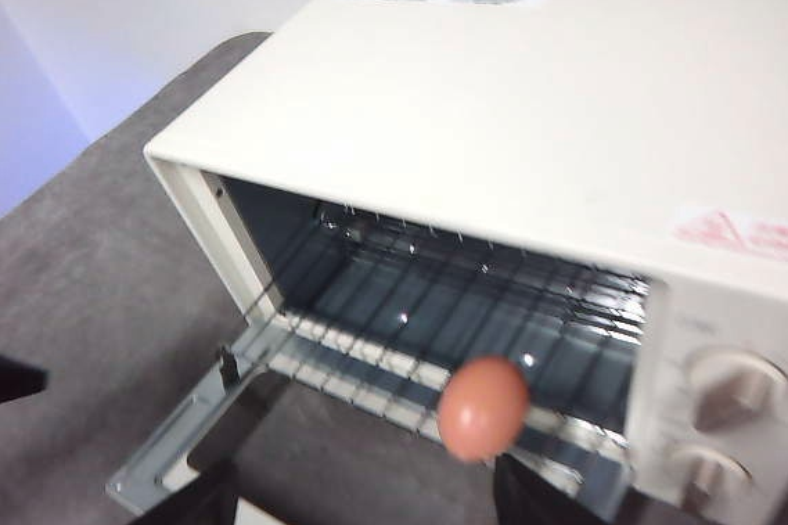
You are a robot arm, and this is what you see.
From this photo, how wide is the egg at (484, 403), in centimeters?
~4.8 centimeters.

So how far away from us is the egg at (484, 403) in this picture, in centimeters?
~33.6 centimeters.

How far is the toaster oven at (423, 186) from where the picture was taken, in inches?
~11.0 inches.

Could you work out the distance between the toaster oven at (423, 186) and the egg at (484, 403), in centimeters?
~12.4 centimeters.

